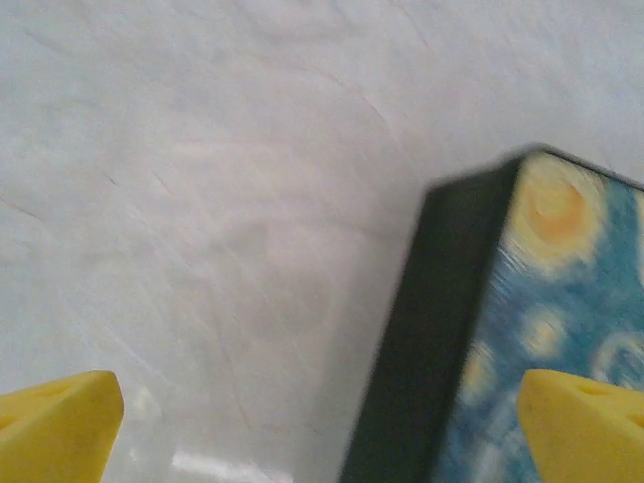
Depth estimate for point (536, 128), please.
The distance between the lens and point (536, 128) is 25.3 cm.
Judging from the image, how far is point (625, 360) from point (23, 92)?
Measured in 3D, the distance from point (625, 360) to point (23, 92) is 30.6 cm.
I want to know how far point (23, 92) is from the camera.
The photo places point (23, 92) at a depth of 19.8 cm.
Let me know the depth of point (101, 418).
Along the camera's viewing axis, point (101, 418) is 8.6 cm out.
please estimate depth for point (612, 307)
Point (612, 307) is at a depth of 16.2 cm.
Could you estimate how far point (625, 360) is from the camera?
The range from the camera to point (625, 360) is 16.3 cm.
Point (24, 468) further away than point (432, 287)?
No.
